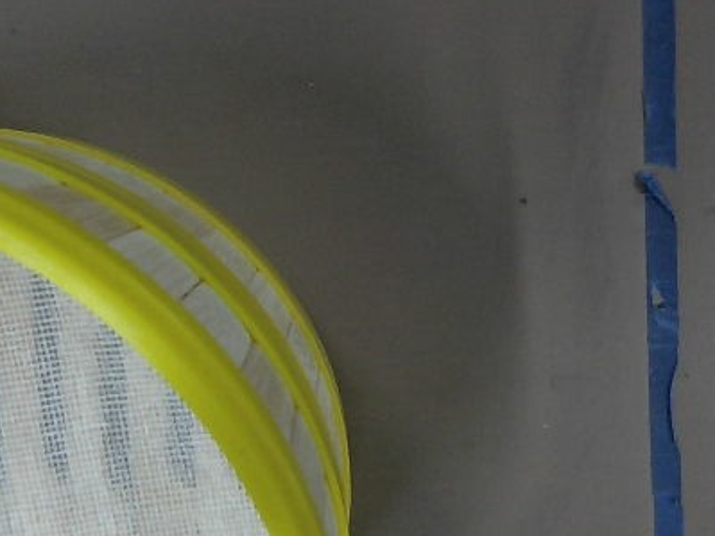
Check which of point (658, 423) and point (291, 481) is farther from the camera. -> point (658, 423)
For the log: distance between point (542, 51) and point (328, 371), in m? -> about 0.117m
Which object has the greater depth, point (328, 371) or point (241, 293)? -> point (328, 371)
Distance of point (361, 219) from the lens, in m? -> about 0.261m
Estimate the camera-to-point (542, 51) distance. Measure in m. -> about 0.254m
